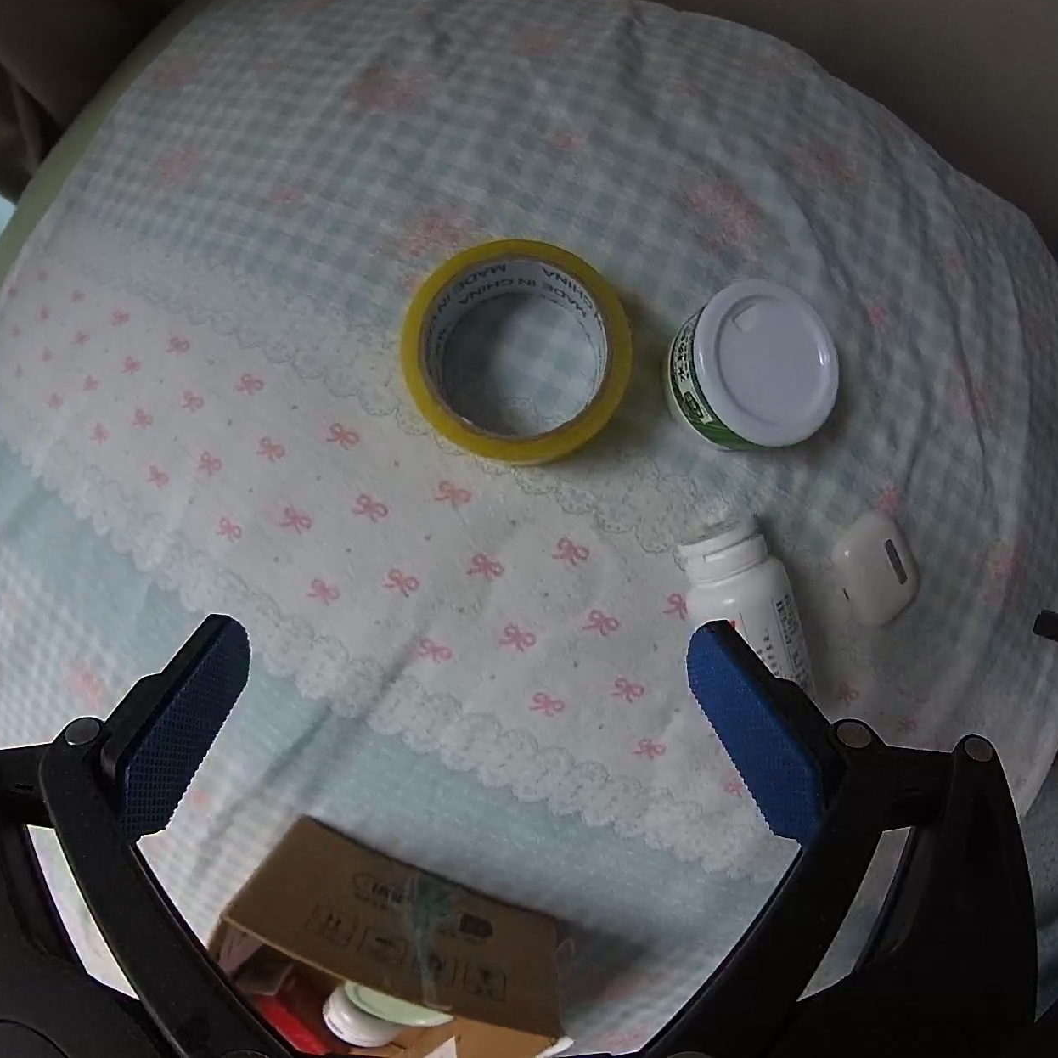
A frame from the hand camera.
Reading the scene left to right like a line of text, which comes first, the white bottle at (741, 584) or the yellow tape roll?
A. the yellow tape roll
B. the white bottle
A.
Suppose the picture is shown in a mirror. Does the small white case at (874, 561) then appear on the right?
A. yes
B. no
B.
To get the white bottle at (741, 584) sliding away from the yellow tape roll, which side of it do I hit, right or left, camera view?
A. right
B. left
B.
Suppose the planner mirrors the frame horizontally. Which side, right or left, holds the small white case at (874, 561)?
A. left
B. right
A.
